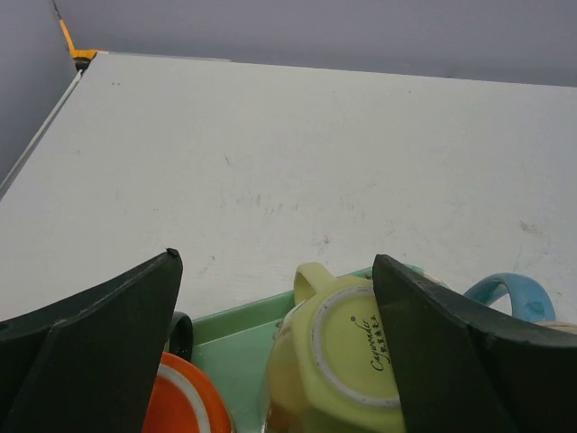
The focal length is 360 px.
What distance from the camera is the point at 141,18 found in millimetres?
456

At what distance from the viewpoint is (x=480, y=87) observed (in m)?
0.474

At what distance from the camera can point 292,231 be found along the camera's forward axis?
306 millimetres

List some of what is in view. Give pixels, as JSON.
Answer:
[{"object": "yellow mug", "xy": [347, 360]}]

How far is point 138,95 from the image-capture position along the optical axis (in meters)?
0.415

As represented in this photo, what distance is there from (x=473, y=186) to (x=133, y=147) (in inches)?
13.63

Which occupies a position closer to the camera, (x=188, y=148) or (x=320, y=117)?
(x=188, y=148)

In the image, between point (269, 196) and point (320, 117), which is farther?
point (320, 117)

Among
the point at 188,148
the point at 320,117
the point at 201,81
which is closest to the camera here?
the point at 188,148

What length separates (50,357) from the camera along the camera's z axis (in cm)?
7.1

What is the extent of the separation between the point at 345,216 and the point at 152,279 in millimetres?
224

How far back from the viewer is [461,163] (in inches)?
14.78

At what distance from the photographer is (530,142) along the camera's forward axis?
0.407m

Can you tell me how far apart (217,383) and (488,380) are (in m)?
0.194

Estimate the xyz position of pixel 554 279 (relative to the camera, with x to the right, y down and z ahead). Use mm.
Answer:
(223, 49, 292)

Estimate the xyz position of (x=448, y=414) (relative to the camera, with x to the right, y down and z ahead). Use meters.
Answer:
(0.036, 0.044, 0.079)

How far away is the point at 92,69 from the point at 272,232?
13.32 inches

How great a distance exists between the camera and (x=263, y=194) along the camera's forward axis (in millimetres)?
330
